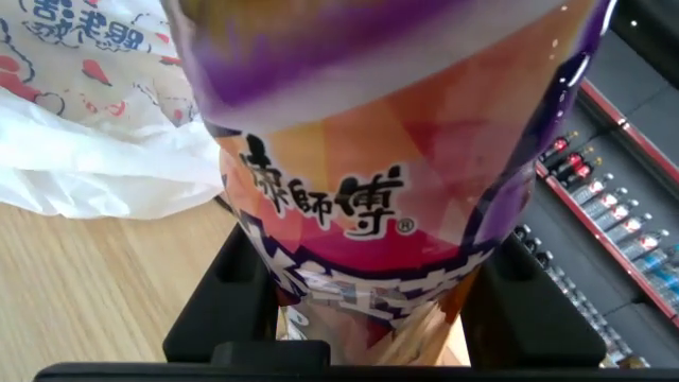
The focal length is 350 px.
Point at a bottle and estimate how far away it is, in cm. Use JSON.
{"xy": [590, 190], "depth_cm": 165.2}
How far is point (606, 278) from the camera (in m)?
1.76
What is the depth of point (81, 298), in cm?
17.9
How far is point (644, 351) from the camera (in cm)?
173.6
